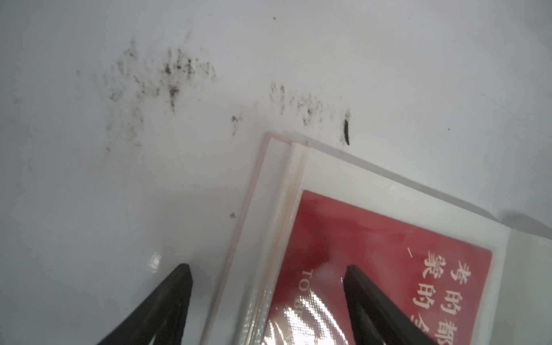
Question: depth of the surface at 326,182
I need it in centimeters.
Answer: 11.5 cm

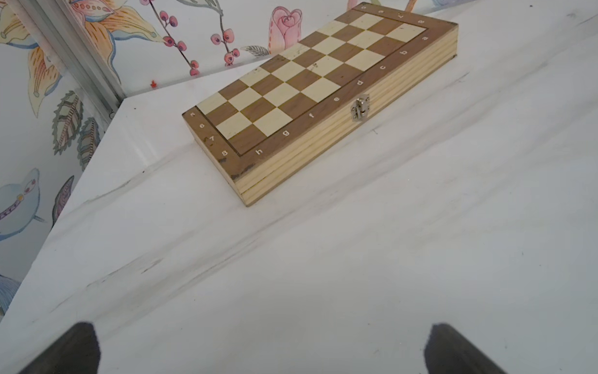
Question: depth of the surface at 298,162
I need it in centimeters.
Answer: 25.9 cm

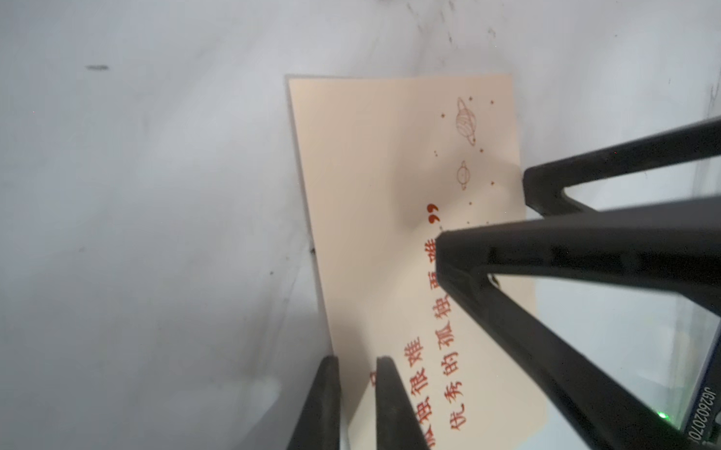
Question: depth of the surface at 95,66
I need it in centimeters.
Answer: 7.0 cm

